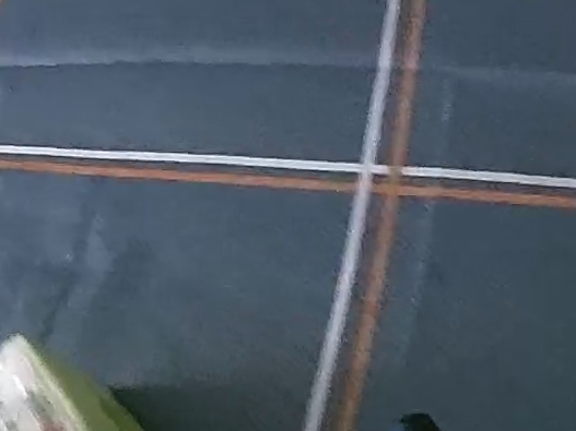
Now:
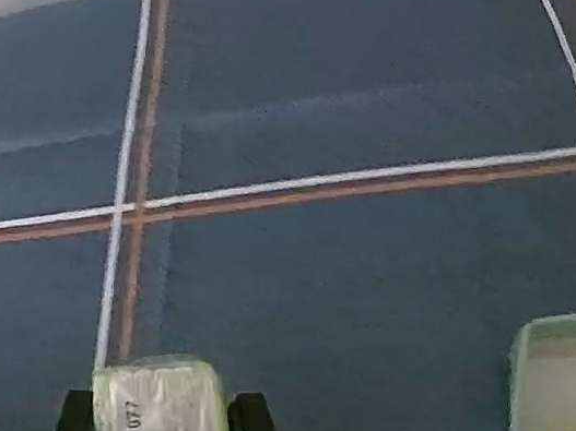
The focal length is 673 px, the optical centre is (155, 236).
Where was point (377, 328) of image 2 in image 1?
out of view
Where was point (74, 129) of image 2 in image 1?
[309, 50]
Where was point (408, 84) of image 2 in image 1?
out of view
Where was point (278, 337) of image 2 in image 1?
[546, 382]
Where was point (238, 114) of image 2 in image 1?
[519, 76]
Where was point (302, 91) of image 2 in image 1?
out of view
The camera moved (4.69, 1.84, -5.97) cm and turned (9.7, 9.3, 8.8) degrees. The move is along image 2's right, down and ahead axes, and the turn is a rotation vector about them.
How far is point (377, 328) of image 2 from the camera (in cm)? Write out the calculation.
Match in image 1: out of view, so can't triangulate
Depth ~ 21.9 cm
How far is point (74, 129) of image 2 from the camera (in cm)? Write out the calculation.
Match in image 1: (309, 50)
Lens distortion: too large to triangulate
Depth ~ 30.9 cm
